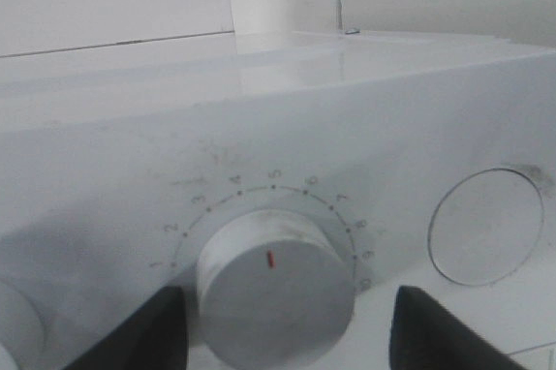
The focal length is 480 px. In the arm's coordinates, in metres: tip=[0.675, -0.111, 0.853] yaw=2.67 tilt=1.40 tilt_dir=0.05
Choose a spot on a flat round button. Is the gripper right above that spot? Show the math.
Flat round button: at (483, 228)
Where the gripper would land: (284, 323)
Gap right in the image ≈ -0.015 m (measured in the arm's xy plane; from this camera angle, the point appears right of the landing spot)
Gap up in the image ≈ 0.003 m
Image right, in the arm's axes = (cos(yaw), sin(yaw)) = (cos(2.67), sin(2.67)) = (-0.891, 0.454)
Image up, in the arm's axes = (-sin(yaw), cos(yaw)) = (-0.454, -0.891)
Move = gap right × image right + gap up × image up = -0.015 × (-0.891, 0.454) + 0.003 × (-0.454, -0.891) = (0.012, -0.009) m
Goal = tip + move = (0.675, -0.111) + (0.012, -0.009) = (0.687, -0.120) m
Distance to move = √(0.012² + (-0.009)²) = 0.015 m
Lined up (within 0.02 m)? 0.015 < 0.02, so yes
